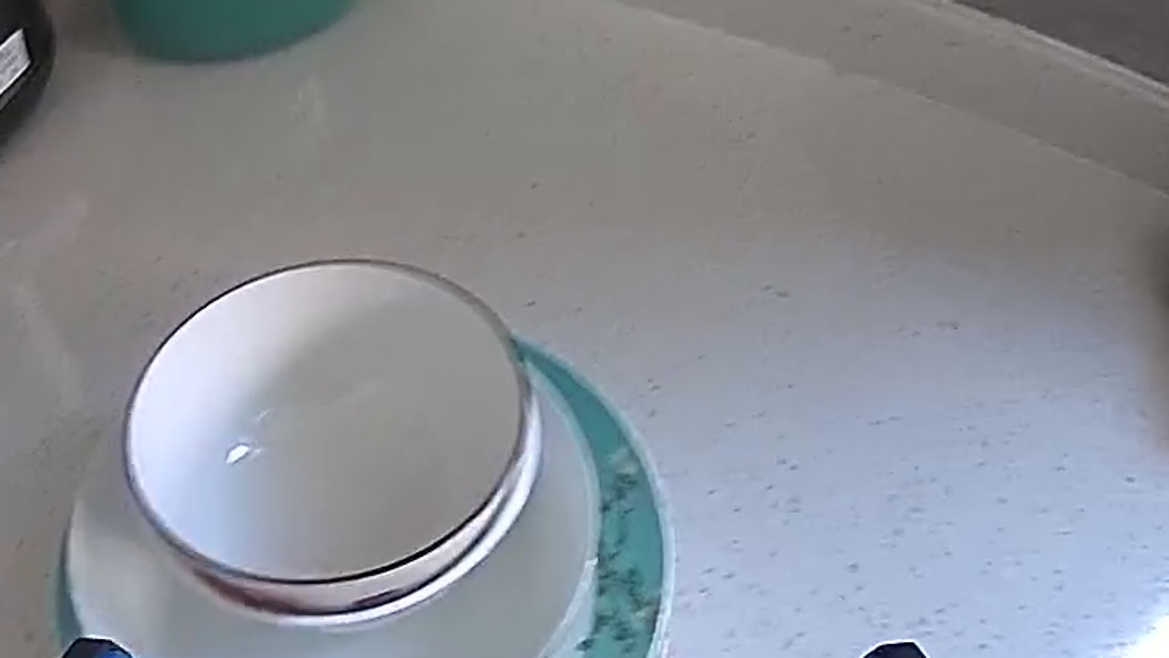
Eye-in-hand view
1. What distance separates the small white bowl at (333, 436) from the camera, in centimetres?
The depth is 30.6 cm.
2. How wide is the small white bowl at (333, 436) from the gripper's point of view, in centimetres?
Roughly 11.8 cm.
